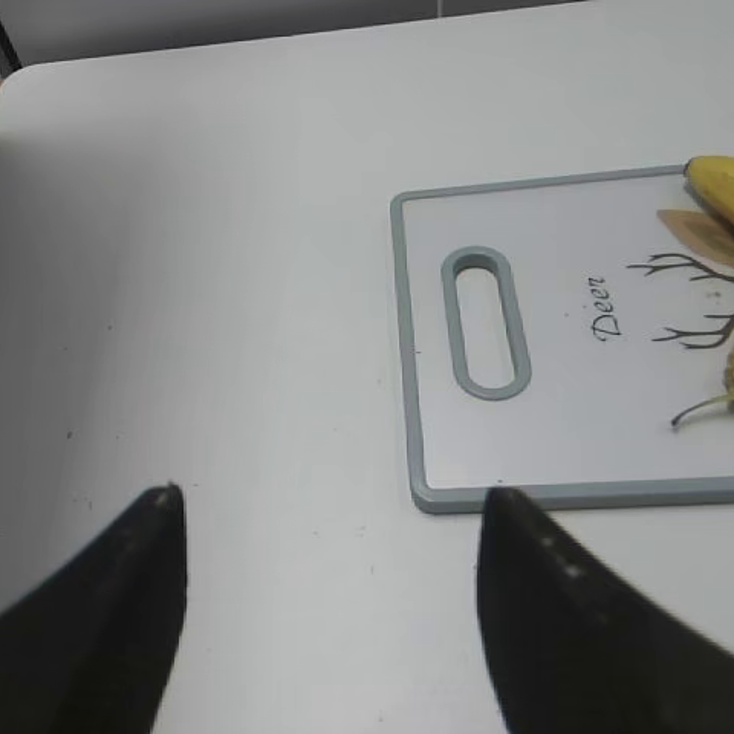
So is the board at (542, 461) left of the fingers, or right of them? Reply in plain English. For the board at (542, 461), it's right.
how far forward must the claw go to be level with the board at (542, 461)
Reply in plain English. 8.5 inches.
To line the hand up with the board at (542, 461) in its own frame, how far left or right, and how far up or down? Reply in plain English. Move 4.1 inches to the right and 4.1 inches down.
